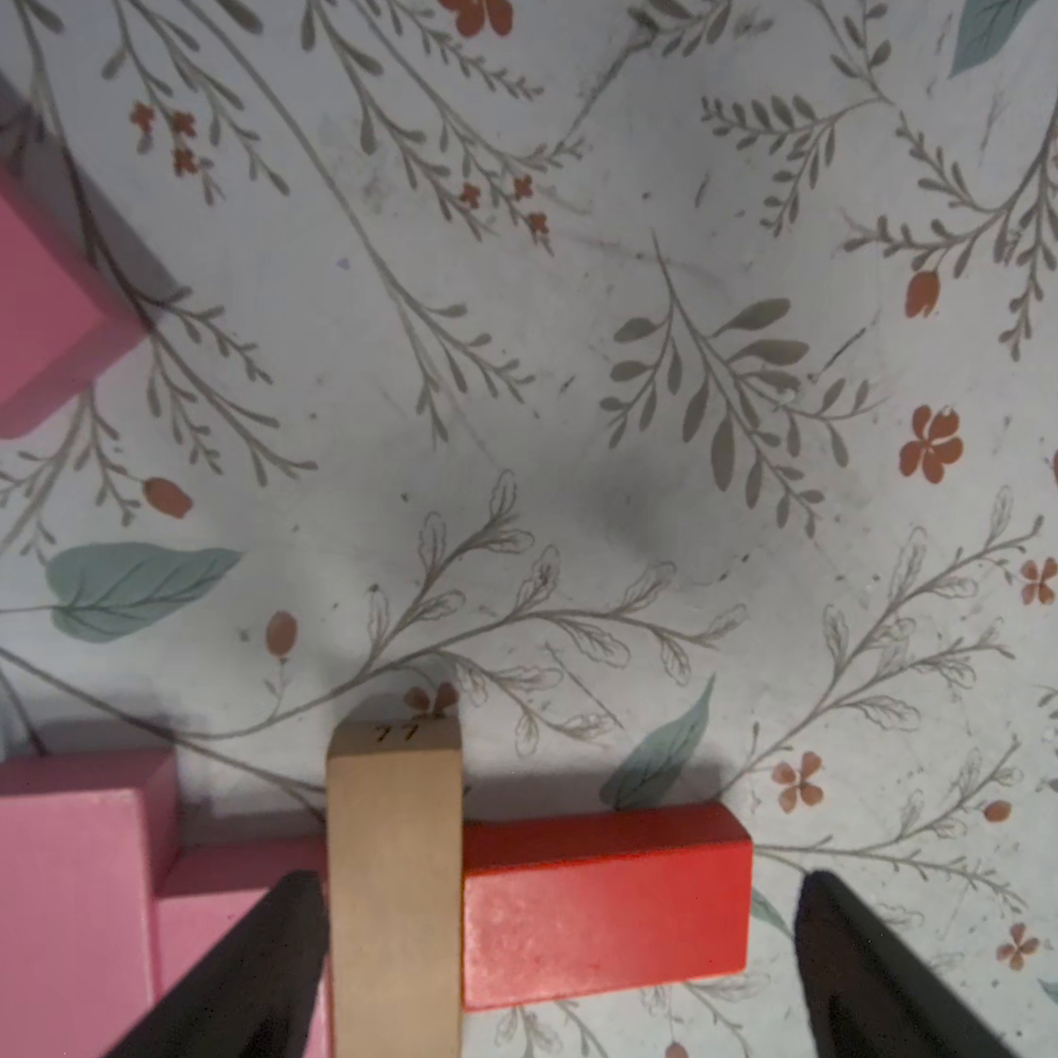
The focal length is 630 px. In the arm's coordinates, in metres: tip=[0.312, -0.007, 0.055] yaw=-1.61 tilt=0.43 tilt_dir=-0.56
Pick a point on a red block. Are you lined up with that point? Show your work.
Red block: pixel (604, 903)
Going straight down, the gripper lands at: (515, 775)
Offset right in the picture ≈ 0.016 m
Offset up in the picture ≈ -0.019 m
Picture right, in the arm's axes = (cos(yaw), sin(yaw)) = (cos(-1.61), sin(-1.61)) = (-0.039, -0.999)
Picture up, in the arm's axes = (-sin(yaw), cos(yaw)) = (0.999, -0.039)
Move = offset right × picture right + offset up × picture up = 0.016 × (-0.039, -0.999) + (-0.019) × (0.999, -0.039) = (-0.020, -0.015) m
New position = tip + move = (0.312, -0.007) + (-0.020, -0.015) = (0.292, -0.022) m
Distance to move = √((-0.020)² + (-0.015)²) = 0.025 m
Lined up (within 0.02 m)? 0.025 ≥ 0.02, so no
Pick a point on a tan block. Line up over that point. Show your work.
Tan block: pixel (391, 765)
Going straight down, the gripper lands at: (515, 775)
Offset right in the picture ≈ -0.024 m
Offset up in the picture ≈ 0.011 m
Picture right, in the arm's axes = (cos(yaw), sin(yaw)) = (cos(-1.61), sin(-1.61)) = (-0.039, -0.999)
Picture up, in the arm's axes = (-sin(yaw), cos(yaw)) = (0.999, -0.039)
Move = offset right × picture right + offset up × picture up = -0.024 × (-0.039, -0.999) + 0.011 × (0.999, -0.039) = (0.012, 0.024) m
New position = tip + move = (0.312, -0.007) + (0.012, 0.024) = (0.324, 0.017) m
Distance to move = √(0.012² + 0.024²) = 0.027 m
Lined up before the move (within 0.02 m)? 0.027 ≥ 0.02, so no
